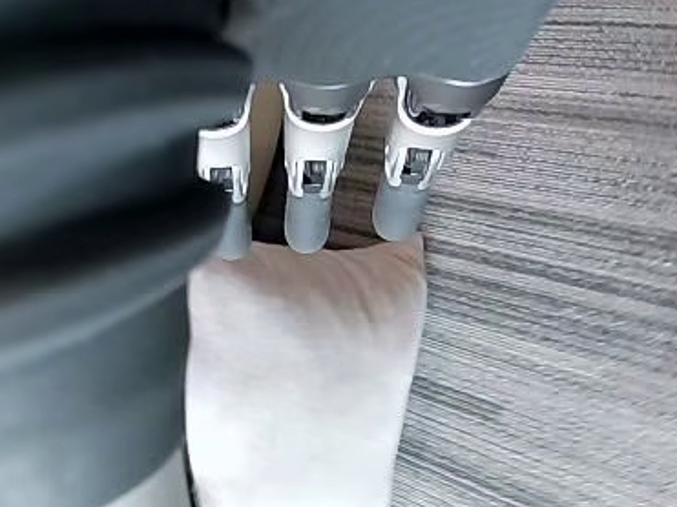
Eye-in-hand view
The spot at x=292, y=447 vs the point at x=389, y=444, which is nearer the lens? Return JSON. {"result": "spot at x=292, y=447"}
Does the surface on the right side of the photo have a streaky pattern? Yes, it is covered in fine streaks.
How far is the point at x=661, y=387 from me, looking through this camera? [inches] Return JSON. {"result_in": 21.3}
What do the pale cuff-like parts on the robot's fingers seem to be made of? Probably hard plastic
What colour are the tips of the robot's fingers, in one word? Grey.
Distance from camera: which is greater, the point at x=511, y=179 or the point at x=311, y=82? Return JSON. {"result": "point at x=511, y=179"}
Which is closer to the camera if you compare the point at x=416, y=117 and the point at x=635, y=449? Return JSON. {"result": "point at x=416, y=117"}
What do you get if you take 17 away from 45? Taking 17 away from 45 leaves 28.
